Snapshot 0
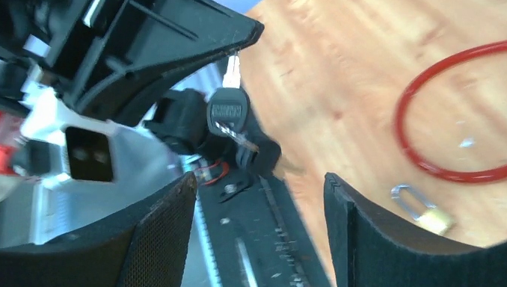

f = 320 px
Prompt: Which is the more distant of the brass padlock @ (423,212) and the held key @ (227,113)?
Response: brass padlock

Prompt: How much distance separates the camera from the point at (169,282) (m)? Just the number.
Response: 0.113

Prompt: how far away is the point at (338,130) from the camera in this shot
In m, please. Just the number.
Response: 0.464

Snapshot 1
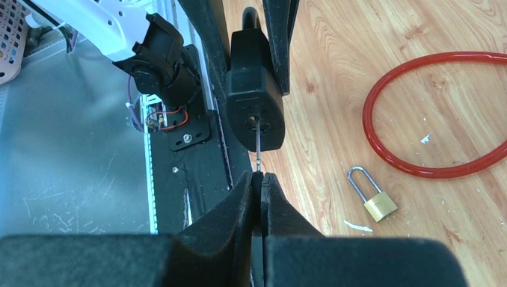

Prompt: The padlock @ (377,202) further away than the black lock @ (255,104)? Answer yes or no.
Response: Yes.

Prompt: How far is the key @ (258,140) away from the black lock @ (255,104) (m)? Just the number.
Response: 0.026

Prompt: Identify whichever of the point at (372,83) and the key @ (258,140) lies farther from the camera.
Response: point at (372,83)

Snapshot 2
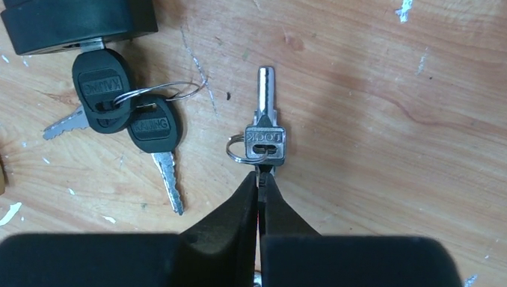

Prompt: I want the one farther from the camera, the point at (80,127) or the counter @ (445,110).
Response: point at (80,127)

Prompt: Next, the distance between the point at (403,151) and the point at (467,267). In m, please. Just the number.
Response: 0.070

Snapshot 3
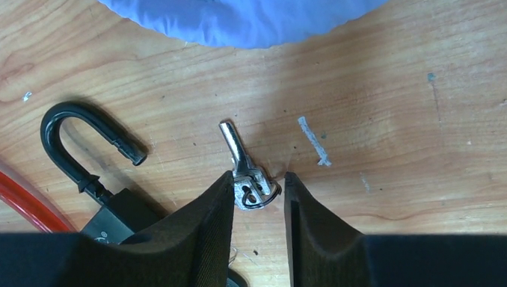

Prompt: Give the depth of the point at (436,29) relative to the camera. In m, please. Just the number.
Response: 0.100

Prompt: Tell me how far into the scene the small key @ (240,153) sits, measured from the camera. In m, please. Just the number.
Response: 0.150

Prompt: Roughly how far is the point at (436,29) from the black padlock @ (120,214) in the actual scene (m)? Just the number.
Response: 0.165

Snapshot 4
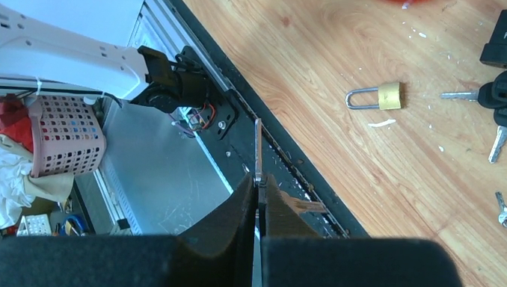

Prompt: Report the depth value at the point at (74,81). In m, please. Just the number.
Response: 0.410

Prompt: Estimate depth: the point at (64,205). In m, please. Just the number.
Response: 1.257

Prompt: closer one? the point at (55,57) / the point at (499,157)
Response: point at (499,157)

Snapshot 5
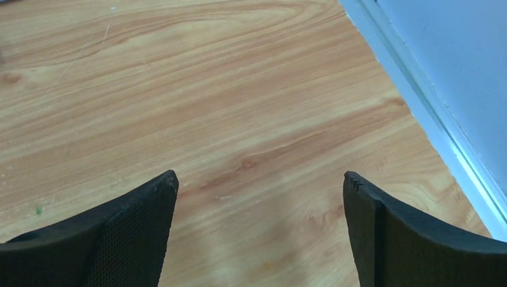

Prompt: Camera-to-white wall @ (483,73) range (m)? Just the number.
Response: 0.283

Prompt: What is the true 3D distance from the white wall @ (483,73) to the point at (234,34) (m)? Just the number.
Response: 0.232

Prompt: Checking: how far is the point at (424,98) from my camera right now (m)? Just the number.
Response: 0.301

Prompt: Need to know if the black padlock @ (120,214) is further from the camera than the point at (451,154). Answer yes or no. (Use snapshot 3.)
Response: Yes.

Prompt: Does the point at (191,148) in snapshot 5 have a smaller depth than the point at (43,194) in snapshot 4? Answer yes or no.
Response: Yes.

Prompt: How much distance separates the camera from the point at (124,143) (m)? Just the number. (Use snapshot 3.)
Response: 0.164

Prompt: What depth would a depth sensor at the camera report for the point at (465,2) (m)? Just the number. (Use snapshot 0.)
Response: 0.430

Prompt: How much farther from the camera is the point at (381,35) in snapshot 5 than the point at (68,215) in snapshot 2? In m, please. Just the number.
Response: 0.126

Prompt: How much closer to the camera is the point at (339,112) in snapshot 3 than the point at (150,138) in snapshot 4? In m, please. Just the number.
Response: 0.631

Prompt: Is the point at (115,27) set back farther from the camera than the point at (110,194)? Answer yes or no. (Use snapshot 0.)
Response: No.

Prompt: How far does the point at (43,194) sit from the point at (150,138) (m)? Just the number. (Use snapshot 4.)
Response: 0.321

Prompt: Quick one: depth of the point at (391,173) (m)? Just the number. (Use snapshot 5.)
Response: 0.236

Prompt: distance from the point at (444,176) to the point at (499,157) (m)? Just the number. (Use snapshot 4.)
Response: 0.053

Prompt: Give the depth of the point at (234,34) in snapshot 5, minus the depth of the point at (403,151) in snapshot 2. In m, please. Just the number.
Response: 0.120

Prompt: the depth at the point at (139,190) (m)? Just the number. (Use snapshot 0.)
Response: 0.646

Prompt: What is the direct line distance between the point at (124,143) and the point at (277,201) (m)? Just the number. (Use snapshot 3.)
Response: 0.082

